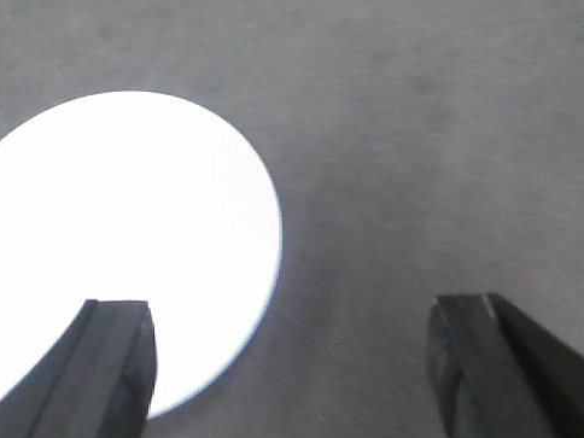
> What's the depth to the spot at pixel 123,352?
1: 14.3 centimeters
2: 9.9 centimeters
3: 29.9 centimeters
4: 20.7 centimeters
2
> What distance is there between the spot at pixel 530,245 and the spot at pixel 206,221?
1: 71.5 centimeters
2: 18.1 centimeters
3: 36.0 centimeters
2
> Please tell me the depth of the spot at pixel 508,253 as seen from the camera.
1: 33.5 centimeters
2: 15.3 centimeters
1
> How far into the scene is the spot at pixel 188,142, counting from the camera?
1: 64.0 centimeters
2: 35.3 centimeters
2
